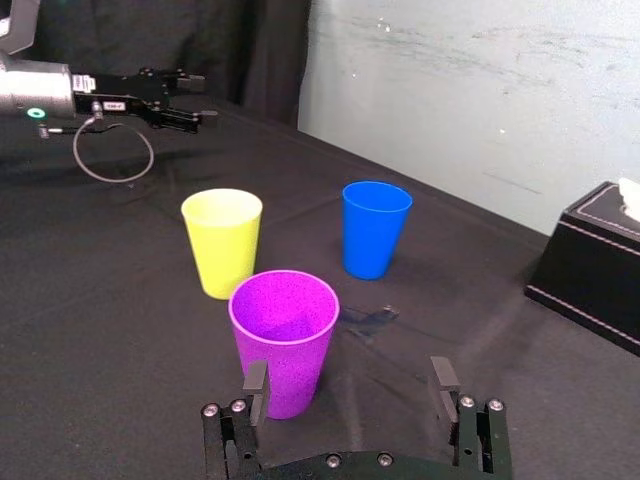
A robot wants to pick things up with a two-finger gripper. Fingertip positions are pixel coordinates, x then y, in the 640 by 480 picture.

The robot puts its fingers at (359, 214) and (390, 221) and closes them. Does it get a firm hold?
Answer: No

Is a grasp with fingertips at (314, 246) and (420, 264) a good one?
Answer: No

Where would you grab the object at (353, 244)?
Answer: [[329, 216], [417, 231]]

